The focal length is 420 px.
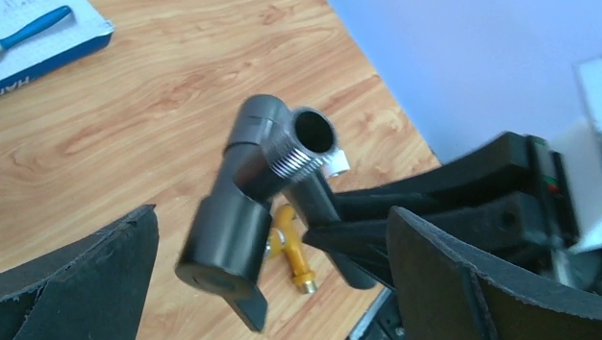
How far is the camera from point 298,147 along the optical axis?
0.417ft

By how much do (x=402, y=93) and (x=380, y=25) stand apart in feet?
0.452

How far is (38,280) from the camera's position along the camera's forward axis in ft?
0.253

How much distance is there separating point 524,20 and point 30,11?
0.673 m

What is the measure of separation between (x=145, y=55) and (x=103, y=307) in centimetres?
45.8

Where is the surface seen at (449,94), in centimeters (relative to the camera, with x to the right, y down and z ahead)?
(27.0, -13.8, 77.7)

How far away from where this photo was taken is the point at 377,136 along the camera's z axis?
2.311 feet

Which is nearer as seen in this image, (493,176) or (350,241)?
(493,176)

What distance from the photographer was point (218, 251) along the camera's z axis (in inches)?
5.40

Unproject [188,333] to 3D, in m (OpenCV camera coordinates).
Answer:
(-0.113, 0.163, 0.408)

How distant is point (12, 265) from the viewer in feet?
1.117

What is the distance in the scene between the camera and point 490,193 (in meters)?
0.210

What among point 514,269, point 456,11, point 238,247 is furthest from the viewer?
point 456,11

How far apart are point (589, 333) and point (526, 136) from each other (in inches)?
6.66

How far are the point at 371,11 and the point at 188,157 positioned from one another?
498 millimetres

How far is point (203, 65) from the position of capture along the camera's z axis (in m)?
0.544

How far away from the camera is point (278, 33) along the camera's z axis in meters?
0.656

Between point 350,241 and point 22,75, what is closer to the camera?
point 350,241

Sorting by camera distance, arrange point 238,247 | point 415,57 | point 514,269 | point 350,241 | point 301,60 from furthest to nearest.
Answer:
1. point 415,57
2. point 301,60
3. point 350,241
4. point 238,247
5. point 514,269

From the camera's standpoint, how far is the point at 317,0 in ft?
2.469

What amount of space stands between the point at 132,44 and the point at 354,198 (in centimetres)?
38.4

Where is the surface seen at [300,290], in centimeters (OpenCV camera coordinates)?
(-0.2, 14.3, 49.5)

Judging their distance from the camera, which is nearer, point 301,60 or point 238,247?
point 238,247
